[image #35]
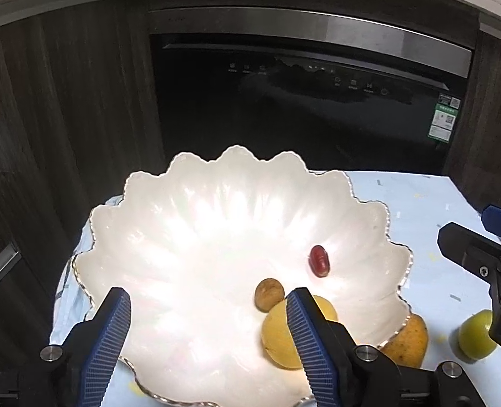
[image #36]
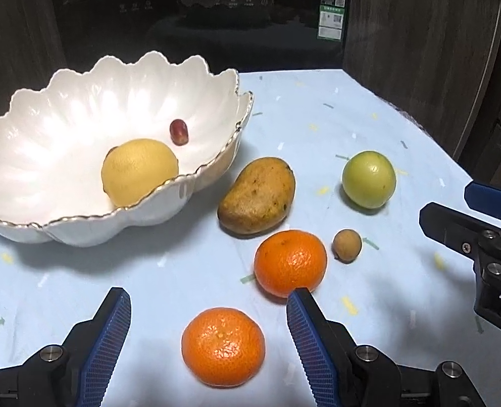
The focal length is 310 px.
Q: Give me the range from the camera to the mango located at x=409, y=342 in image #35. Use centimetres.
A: The distance between the lens and the mango located at x=409, y=342 in image #35 is 21.4 cm.
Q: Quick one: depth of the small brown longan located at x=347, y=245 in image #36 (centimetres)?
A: Measured from the camera, the small brown longan located at x=347, y=245 in image #36 is 21.7 cm away.
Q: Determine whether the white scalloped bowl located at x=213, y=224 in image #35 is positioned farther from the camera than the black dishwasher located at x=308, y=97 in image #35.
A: no
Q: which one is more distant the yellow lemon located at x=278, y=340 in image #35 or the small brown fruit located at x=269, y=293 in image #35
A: Given the yellow lemon located at x=278, y=340 in image #35 and the small brown fruit located at x=269, y=293 in image #35, the farther one from the lens is the small brown fruit.
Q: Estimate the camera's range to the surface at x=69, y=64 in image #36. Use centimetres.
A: Measured from the camera, the surface at x=69, y=64 in image #36 is 56.6 cm away.
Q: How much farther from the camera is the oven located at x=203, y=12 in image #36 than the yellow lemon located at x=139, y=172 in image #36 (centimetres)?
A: The distance from the camera to the oven located at x=203, y=12 in image #36 minus the distance to the yellow lemon located at x=139, y=172 in image #36 comes out to 27.8 cm.
